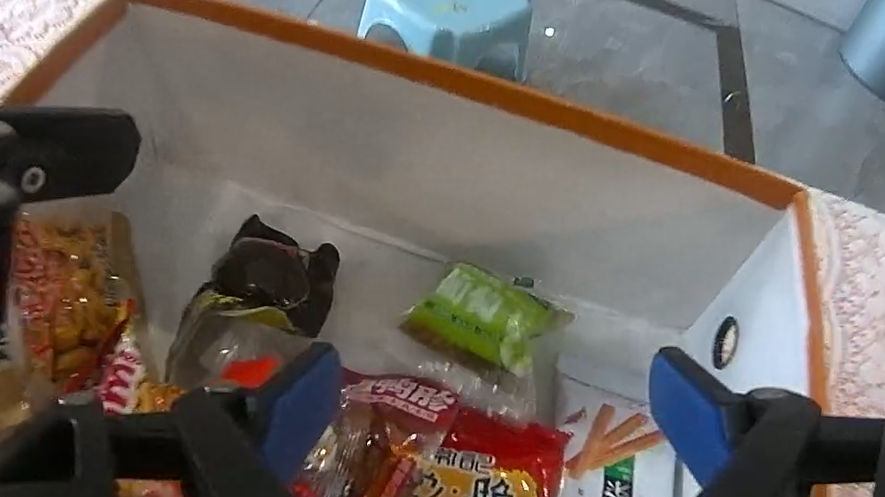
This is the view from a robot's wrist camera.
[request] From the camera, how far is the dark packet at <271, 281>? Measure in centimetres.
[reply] 26.9 centimetres
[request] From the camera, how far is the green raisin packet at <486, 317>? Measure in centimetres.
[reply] 26.2 centimetres
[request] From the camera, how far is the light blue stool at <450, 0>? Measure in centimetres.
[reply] 92.7 centimetres
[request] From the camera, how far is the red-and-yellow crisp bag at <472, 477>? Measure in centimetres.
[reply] 23.3 centimetres
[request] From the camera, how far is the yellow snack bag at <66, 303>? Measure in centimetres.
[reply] 21.4 centimetres
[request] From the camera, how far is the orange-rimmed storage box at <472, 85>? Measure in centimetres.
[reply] 24.3 centimetres
